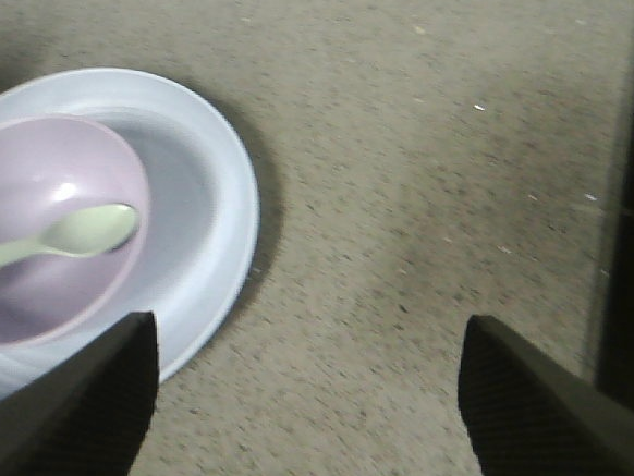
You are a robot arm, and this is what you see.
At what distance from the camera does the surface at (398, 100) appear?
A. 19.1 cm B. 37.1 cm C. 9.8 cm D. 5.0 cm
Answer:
B.
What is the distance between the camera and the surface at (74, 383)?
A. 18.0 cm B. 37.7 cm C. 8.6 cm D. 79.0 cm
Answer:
C.
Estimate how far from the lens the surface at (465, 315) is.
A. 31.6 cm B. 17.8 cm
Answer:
A.
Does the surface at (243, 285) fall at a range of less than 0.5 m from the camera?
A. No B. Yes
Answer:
B.
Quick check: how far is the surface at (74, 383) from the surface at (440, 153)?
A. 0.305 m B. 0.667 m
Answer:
A.
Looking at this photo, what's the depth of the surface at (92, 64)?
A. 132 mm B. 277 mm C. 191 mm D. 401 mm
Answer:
D.
